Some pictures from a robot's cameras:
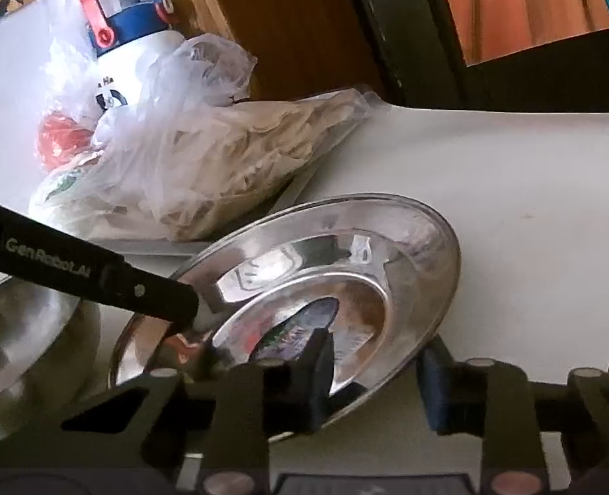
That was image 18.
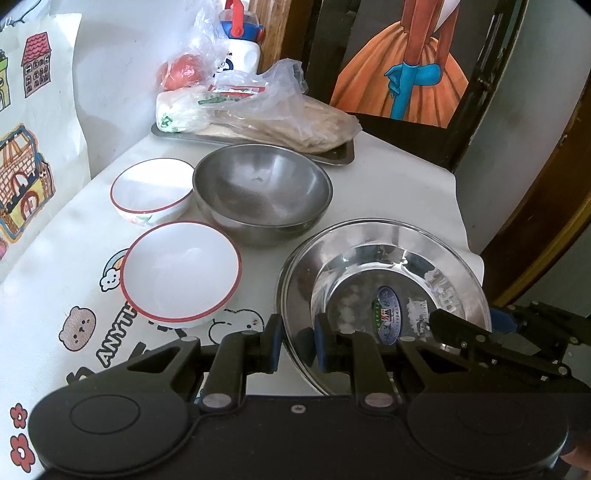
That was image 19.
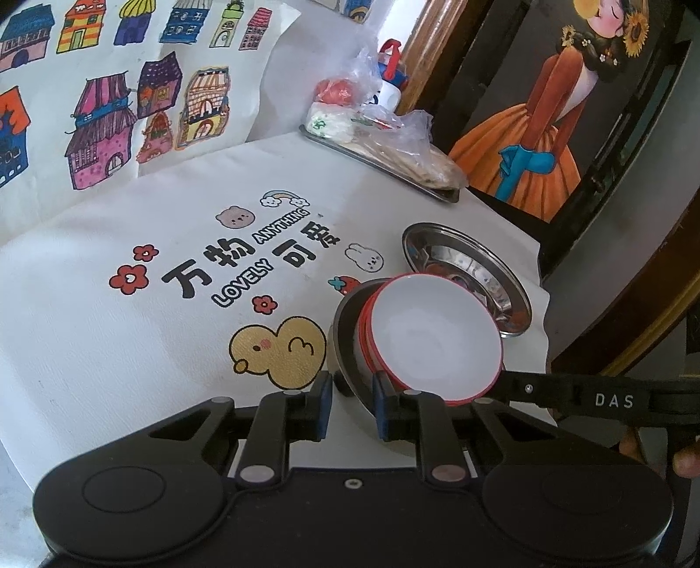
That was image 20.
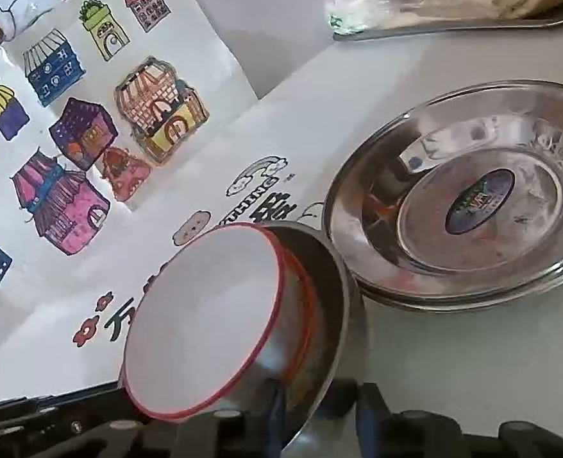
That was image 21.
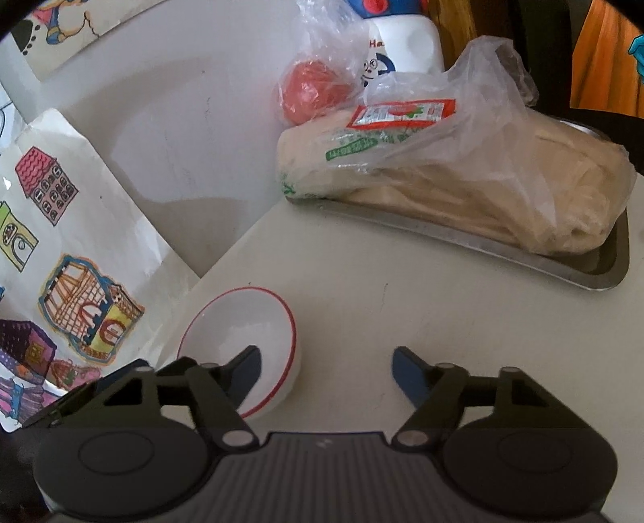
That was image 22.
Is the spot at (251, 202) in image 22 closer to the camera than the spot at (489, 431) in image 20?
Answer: no
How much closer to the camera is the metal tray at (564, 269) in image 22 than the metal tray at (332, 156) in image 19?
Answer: 22.4 centimeters
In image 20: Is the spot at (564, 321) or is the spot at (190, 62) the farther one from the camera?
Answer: the spot at (564, 321)
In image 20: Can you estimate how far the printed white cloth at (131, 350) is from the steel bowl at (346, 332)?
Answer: approximately 13.6 centimeters
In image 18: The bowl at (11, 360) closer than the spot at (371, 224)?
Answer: no
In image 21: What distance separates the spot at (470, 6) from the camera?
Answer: approximately 38.2 centimeters
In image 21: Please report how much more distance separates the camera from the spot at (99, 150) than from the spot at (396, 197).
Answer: approximately 20.4 centimeters
